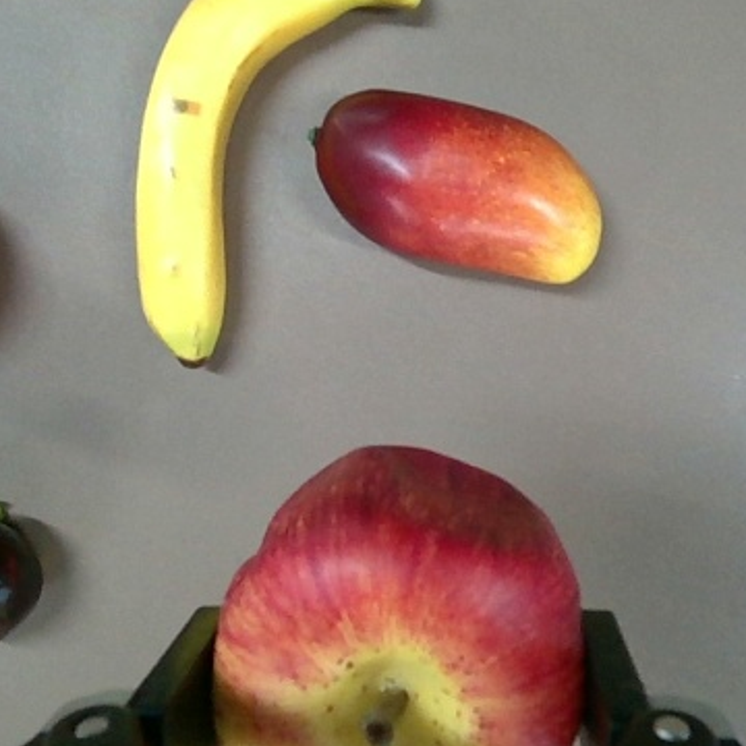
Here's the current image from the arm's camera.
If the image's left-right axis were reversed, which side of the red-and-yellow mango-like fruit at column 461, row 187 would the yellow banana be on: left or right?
right
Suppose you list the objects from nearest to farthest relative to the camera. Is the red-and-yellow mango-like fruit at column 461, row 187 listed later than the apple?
yes
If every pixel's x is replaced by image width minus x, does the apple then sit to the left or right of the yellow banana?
left
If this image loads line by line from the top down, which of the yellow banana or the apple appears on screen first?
the yellow banana
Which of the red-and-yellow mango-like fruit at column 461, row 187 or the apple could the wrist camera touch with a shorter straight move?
the apple
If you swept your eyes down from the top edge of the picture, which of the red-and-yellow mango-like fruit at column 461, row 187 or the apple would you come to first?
the red-and-yellow mango-like fruit
